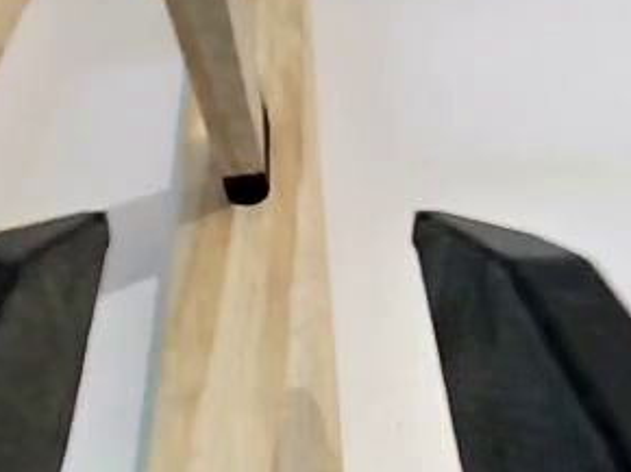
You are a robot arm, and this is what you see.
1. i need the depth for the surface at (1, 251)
around 7.2 cm
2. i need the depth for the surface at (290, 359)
around 14.1 cm
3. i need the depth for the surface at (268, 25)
around 21.2 cm
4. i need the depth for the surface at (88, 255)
around 9.0 cm
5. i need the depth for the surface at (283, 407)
around 13.5 cm
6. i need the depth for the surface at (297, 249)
around 15.7 cm
